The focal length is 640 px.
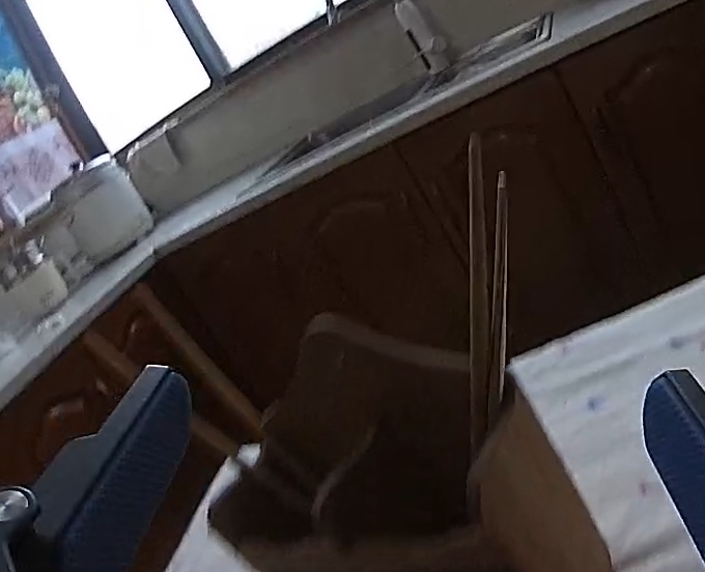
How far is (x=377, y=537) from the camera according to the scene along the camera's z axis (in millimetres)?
248

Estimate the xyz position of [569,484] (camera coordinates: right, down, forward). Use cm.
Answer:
(9.6, 9.2, 26.9)

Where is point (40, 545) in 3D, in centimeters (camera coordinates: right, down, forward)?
(-4.3, 3.7, 7.5)

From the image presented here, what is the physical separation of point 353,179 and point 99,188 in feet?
3.040

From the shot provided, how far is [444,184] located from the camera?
4.154 feet

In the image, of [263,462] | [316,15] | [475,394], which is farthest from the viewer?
[316,15]

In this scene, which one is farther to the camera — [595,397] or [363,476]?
[595,397]

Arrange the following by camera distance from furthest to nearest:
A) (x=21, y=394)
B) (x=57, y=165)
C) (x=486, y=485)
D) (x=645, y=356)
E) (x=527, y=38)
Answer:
(x=57, y=165)
(x=527, y=38)
(x=21, y=394)
(x=645, y=356)
(x=486, y=485)

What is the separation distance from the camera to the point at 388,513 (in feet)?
0.864

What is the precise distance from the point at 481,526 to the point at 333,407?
104mm

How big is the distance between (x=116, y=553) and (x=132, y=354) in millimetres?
1433

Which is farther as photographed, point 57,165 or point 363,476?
point 57,165

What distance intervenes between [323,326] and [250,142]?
5.894ft

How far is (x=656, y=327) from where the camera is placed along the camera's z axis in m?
0.426

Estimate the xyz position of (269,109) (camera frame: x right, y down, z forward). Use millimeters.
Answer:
(-264, -541, 1917)

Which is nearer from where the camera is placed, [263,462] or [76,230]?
[263,462]

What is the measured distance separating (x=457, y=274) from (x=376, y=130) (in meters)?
0.356

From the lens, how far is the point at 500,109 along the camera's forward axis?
1.153 meters

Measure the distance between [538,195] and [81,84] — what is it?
1.891 meters

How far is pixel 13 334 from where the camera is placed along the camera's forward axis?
1.476 meters

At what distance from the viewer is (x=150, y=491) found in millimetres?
102

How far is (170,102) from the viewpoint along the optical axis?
219.7 cm

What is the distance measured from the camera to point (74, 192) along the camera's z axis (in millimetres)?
1808
